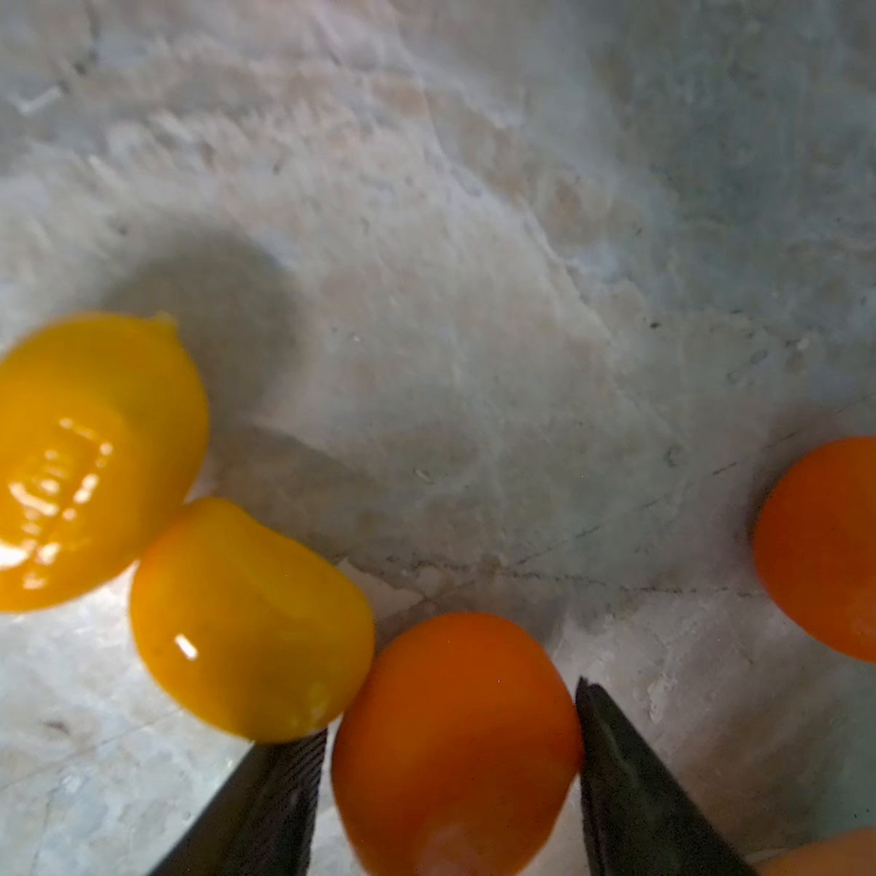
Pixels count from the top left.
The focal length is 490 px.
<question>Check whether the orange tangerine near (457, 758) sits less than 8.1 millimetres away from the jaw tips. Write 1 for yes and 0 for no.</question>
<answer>0</answer>
